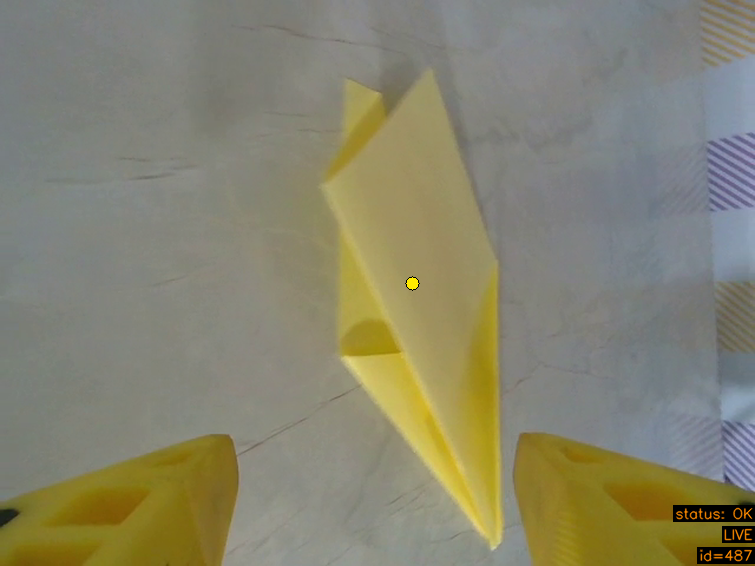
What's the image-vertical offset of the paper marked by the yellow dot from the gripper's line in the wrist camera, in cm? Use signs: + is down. -0.7
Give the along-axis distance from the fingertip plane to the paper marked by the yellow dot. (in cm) 6.6
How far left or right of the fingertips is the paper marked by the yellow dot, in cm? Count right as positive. 1.3
